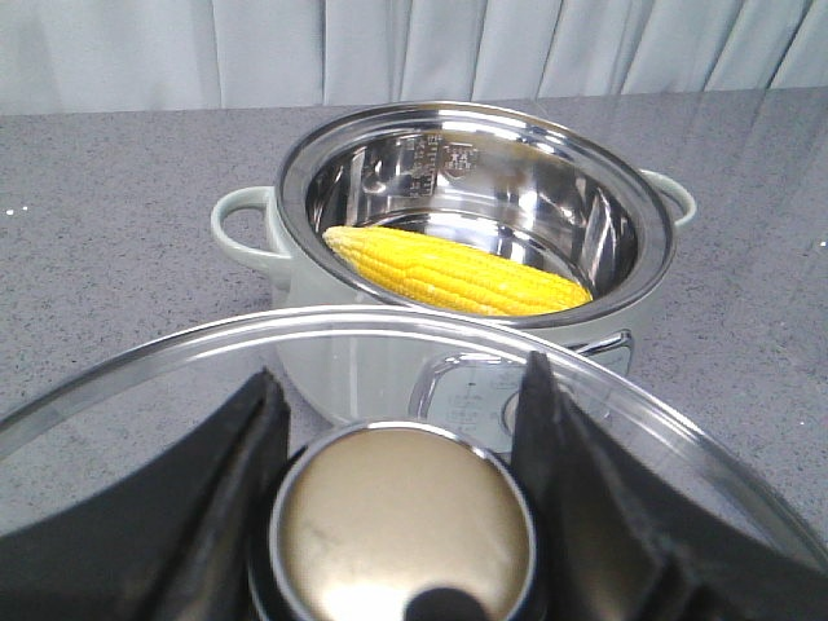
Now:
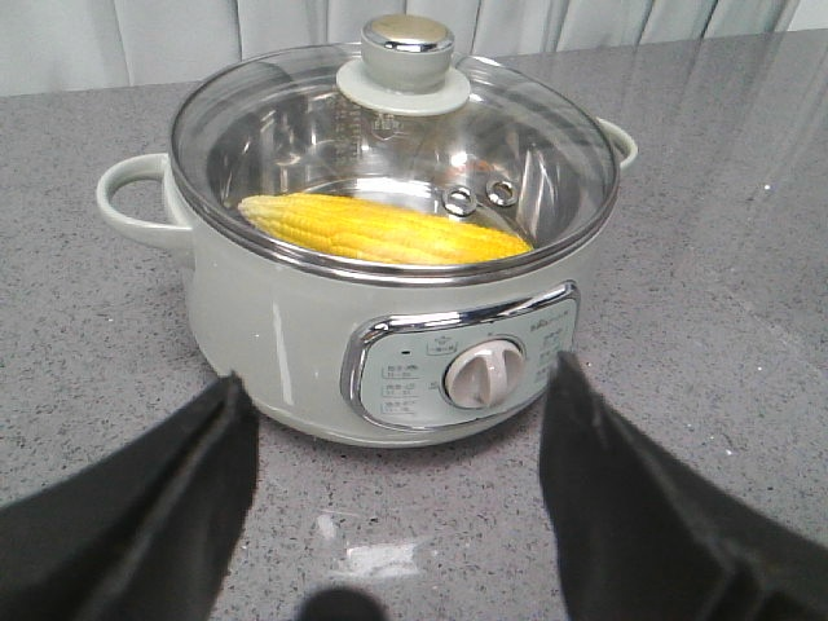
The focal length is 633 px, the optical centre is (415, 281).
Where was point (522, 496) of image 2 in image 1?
hidden
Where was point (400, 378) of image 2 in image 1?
[465, 406]
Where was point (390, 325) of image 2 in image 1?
[459, 359]
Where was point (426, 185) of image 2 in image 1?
[494, 224]
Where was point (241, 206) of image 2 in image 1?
[326, 234]
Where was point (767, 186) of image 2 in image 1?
[823, 243]
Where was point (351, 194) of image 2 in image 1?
[424, 228]
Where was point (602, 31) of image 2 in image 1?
[667, 77]
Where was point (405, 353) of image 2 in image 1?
[471, 385]
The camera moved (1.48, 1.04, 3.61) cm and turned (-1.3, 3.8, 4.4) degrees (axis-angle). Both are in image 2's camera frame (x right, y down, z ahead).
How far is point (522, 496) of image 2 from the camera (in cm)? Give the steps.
Same point in image 1: hidden, so can't triangulate
Estimated depth ≈ 34.2 cm
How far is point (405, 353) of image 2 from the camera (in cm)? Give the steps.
Same point in image 1: (471, 385)
Lens distortion: small
With the camera's turn undone = (471, 385) rotated by (1.3, -3.8, -4.4) degrees = (436, 367)
Shift in x = 436 − 405 = 31 px
Pixels from centre = 436 − 415 = 21 px
Depth = (focal length × move right − pixels from centre × move ahead) / shift = (633 × 1.48 − 21 × 3.61) / 31 = (936.84 − 75.81) / 31 = 861.03 / 31 = 27.8 cm
